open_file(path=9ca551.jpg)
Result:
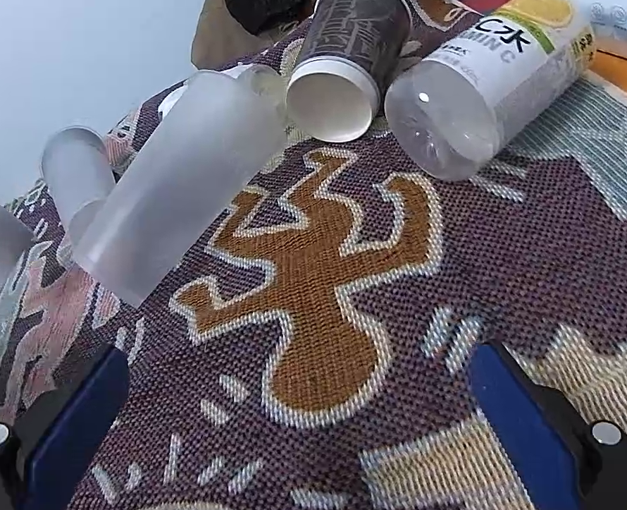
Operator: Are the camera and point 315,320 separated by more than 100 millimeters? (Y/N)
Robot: Y
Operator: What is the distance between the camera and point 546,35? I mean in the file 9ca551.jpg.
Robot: In camera coordinates, point 546,35 has a depth of 181 millimeters.
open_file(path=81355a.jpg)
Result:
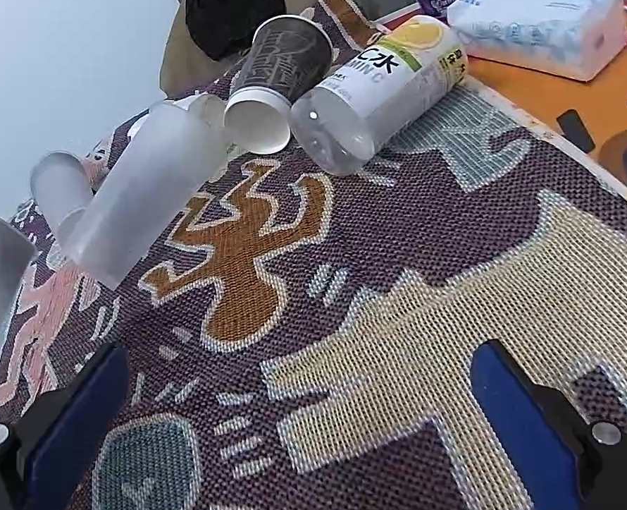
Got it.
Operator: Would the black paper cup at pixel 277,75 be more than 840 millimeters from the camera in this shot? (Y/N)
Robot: N
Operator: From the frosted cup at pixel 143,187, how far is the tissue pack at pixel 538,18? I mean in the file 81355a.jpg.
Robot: A string stretched from the frosted cup at pixel 143,187 to the tissue pack at pixel 538,18 would measure 337 millimeters.
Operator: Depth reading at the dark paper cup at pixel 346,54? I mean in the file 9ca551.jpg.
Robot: From the lens, the dark paper cup at pixel 346,54 is about 257 millimeters away.
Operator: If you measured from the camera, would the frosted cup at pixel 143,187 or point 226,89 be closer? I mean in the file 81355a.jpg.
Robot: Of the frosted cup at pixel 143,187 and point 226,89, the shallower in depth is the frosted cup at pixel 143,187.
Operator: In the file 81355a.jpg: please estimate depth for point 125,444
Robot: The estimated depth of point 125,444 from the camera is 215 millimeters.
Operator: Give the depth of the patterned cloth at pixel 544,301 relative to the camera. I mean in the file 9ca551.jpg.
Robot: The camera sees the patterned cloth at pixel 544,301 at a depth of 150 millimeters.
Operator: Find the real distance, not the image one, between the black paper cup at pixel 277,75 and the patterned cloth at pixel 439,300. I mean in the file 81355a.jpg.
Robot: Straight-line distance, the black paper cup at pixel 277,75 to the patterned cloth at pixel 439,300: 244 millimeters.
